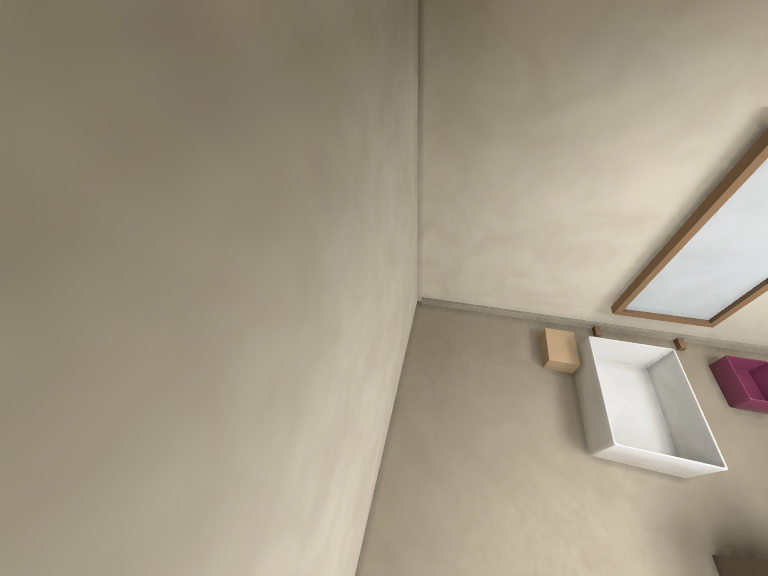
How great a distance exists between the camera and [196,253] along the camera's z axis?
40.8 cm

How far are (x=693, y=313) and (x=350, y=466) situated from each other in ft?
10.186

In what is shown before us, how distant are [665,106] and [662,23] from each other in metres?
0.406

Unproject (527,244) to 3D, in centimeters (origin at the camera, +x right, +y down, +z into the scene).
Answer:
(124.9, -37.9, 242.2)

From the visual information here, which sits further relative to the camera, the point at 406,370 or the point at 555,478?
the point at 406,370

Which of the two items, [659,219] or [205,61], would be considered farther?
[659,219]

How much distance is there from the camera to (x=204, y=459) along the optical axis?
47.6 cm

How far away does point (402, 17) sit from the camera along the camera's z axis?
1.241 m

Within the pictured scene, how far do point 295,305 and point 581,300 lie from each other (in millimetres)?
2987

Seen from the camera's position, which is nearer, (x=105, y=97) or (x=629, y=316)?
(x=105, y=97)

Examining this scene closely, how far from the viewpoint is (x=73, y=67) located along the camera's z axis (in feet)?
0.849

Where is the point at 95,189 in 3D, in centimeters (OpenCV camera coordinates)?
(-29.7, -10.1, 28.6)

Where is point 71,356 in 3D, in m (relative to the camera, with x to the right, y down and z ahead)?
(-0.321, 0.070, 0.286)

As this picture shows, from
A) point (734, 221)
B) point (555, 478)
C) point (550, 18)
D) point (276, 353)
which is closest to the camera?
point (276, 353)

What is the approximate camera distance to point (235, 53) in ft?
1.400

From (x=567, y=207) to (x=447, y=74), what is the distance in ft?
4.193

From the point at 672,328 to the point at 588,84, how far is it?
255.8 cm

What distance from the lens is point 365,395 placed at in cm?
151.8

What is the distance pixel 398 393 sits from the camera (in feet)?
8.849

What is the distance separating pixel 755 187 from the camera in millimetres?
1637

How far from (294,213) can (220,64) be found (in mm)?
280

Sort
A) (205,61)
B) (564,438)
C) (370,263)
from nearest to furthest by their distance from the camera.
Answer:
(205,61) → (370,263) → (564,438)

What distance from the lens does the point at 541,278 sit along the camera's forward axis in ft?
8.742
